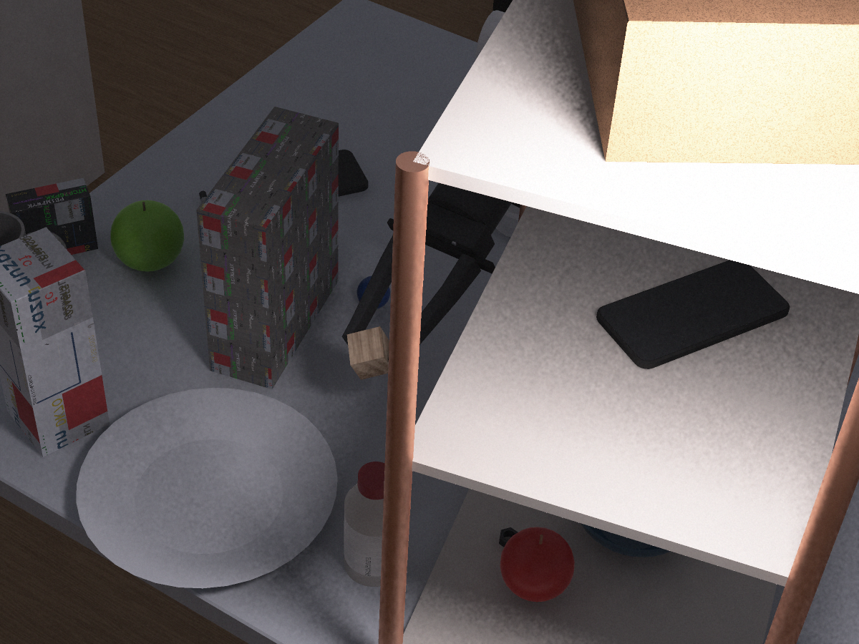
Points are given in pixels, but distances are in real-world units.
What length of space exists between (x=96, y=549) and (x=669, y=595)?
50.5 cm

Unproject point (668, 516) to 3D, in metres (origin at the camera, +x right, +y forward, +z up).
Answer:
(0.161, 1.005, -0.132)

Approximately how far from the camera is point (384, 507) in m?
1.066

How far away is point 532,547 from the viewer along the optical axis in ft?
4.048

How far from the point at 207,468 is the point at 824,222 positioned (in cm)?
70.5

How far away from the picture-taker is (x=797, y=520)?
100.8 cm

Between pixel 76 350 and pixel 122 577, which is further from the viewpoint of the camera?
pixel 122 577

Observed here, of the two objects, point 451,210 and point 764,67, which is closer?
point 764,67

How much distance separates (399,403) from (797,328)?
1.144 ft

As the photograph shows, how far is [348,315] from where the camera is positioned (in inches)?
59.83

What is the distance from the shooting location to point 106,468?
1.342 m

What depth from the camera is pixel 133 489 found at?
133.9 cm

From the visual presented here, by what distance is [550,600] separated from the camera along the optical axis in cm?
126.5

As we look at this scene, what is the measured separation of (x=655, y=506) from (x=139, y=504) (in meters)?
0.522

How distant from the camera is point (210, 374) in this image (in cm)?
145.2

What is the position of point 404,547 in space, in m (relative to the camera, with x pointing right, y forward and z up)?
(-0.018, 1.093, -0.166)

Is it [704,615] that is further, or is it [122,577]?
[122,577]
